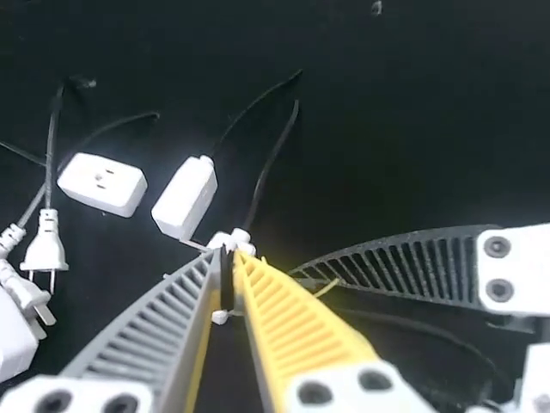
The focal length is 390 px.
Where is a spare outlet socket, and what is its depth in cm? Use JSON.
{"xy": [101, 182], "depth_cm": 25.3}
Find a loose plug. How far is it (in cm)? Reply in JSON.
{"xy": [43, 249], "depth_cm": 23.5}
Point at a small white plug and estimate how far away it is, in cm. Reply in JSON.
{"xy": [233, 240], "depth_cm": 24.1}
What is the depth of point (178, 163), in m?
0.285
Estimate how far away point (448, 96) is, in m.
0.330
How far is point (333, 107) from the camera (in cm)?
31.8
